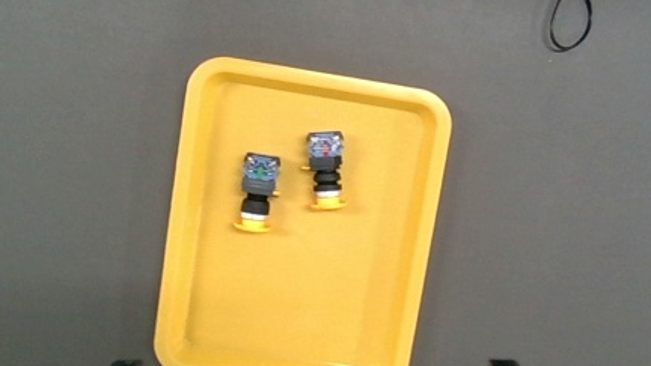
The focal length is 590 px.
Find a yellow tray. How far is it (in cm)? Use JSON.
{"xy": [303, 308], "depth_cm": 63.3}
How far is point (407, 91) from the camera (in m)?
0.587
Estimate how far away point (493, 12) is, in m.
0.608
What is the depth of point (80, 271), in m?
0.621
